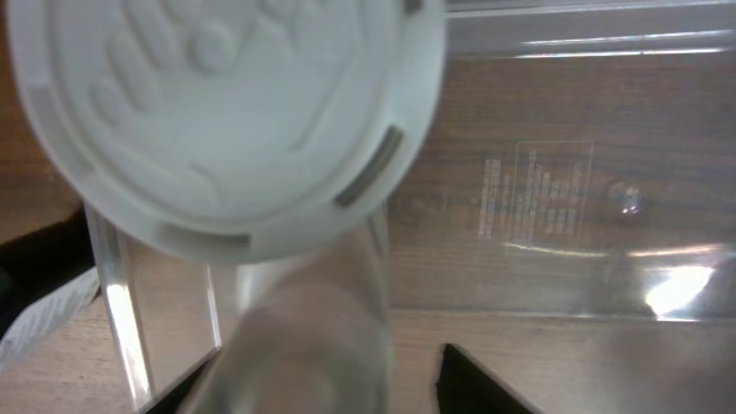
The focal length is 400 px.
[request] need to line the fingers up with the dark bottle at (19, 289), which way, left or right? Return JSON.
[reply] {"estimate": "left"}
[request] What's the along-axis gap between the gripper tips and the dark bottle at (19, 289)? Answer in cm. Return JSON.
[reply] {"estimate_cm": 4.9}
